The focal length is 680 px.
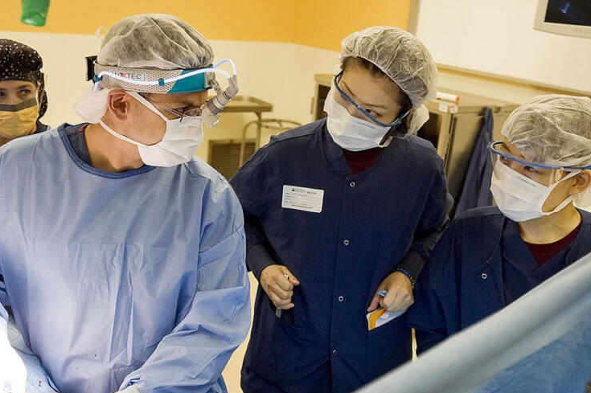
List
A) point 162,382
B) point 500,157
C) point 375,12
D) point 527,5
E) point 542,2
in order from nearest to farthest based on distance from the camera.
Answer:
1. point 162,382
2. point 500,157
3. point 542,2
4. point 527,5
5. point 375,12

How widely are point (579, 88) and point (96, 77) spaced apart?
2767 mm

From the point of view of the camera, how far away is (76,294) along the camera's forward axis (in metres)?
1.43

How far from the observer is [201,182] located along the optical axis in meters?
1.54

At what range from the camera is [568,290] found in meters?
0.79

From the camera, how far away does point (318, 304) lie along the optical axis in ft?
6.15

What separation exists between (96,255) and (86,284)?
67mm

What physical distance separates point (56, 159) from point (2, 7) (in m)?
3.32

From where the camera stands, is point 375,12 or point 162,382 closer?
point 162,382

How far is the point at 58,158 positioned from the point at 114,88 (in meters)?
0.20

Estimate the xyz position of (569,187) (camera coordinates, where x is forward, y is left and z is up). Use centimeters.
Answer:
(167, -65, 2)

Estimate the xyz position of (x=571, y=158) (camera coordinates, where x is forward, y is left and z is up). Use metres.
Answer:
(1.65, -0.65, 0.09)

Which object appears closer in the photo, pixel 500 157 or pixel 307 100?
pixel 500 157

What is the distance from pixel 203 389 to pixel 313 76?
366cm

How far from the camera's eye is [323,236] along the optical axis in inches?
74.2

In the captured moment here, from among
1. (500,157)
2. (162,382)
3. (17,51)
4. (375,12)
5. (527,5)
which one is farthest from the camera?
(375,12)

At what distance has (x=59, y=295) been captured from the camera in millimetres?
1440

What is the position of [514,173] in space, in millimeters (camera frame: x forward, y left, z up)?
(1659, -519, 54)

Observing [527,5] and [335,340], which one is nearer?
[335,340]

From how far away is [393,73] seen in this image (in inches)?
72.9

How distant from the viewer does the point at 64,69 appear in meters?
4.66

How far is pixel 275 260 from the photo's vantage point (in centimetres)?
192

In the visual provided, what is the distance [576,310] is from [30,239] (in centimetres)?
110
